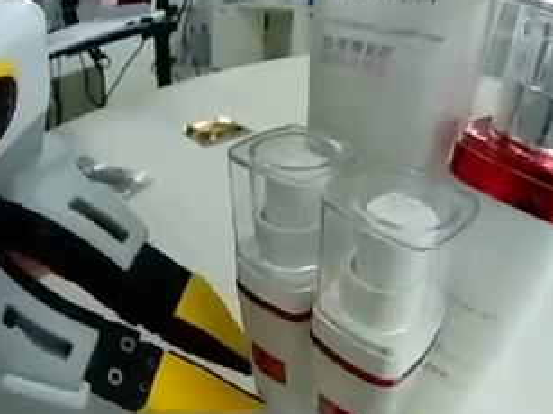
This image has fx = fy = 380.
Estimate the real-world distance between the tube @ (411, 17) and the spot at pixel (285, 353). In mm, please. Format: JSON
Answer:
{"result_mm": 100}
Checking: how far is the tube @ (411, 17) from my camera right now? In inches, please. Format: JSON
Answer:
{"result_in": 3}
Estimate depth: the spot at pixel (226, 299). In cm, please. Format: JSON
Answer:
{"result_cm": 22}
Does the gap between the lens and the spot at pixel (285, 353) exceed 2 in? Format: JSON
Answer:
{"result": true}
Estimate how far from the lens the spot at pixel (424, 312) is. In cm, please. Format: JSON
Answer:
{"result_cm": 8}
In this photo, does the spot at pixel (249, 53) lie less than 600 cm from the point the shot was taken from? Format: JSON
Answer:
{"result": true}
